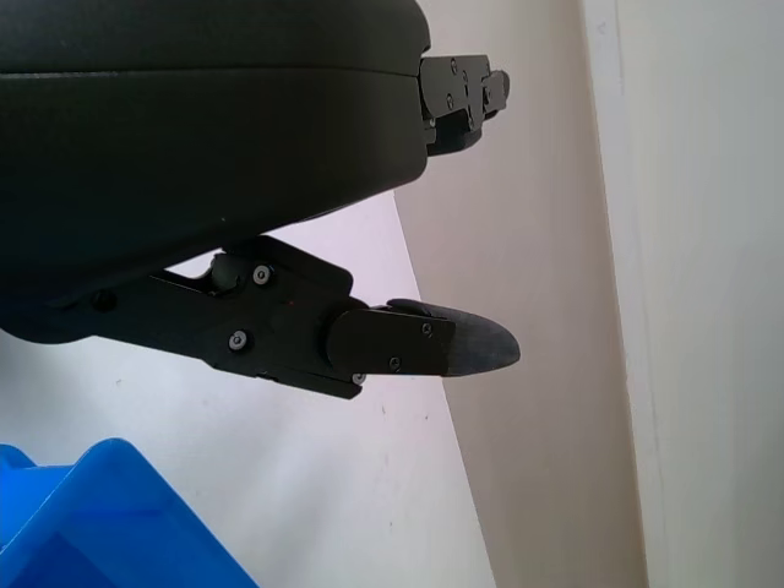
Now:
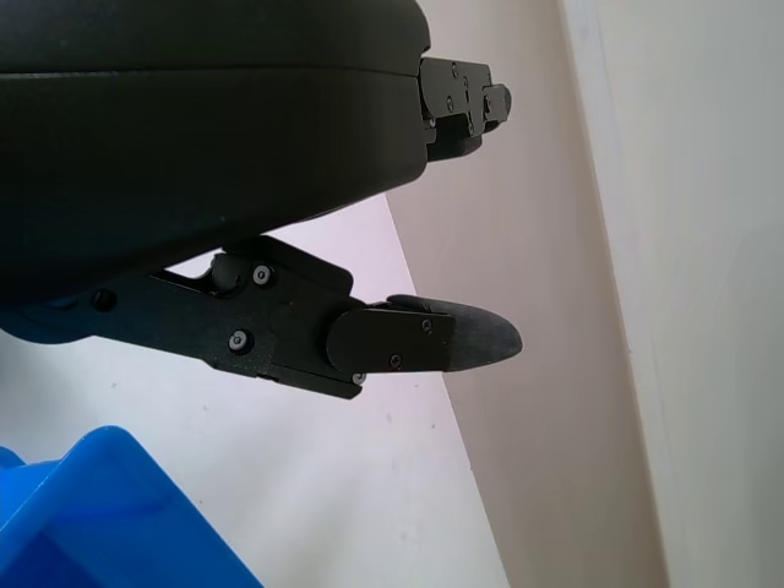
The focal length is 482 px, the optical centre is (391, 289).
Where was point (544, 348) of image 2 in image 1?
[540, 348]
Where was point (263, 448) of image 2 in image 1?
[260, 441]
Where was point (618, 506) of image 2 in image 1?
[601, 503]
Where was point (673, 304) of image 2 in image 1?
[670, 313]
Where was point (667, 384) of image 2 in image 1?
[658, 390]
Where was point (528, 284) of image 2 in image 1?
[529, 285]
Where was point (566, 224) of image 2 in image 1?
[570, 228]
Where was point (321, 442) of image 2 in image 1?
[316, 435]
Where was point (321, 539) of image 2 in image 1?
[311, 528]
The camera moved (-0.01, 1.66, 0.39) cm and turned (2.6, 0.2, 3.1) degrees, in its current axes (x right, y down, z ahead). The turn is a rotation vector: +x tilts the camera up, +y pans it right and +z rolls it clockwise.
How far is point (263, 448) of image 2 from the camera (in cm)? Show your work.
Same point in image 1: (260, 441)
Lens distortion: small
With the camera's turn undone = (260, 441) rotated by (-2.6, -0.2, -3.1) degrees = (265, 473)
Shift in y = 473 - 448 = 25 px
Pixels from centre = 473 - 289 = 184 px
Depth = (focal length × move down - pixels from centre × move ahead) / shift = (482 × 1.66 - 184 × 0.39) / 25 = (800.12 - 71.76) / 25 = 728.36 / 25 = 29.1 cm
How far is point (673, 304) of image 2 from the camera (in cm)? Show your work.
Same point in image 1: (670, 313)
Lens distortion: small
With the camera's turn undone = (670, 313) rotated by (-2.6, -0.2, -3.1) degrees = (670, 320)
Shift in y = 320 - 304 = 16 px
Pixels from centre = 320 - 289 = 31 px
Depth = (focal length × move down - pixels from centre × move ahead) / shift = (482 × 1.66 - 31 × 0.39) / 16 = (800.12 - 12.09) / 16 = 788.03 / 16 = 49.3 cm
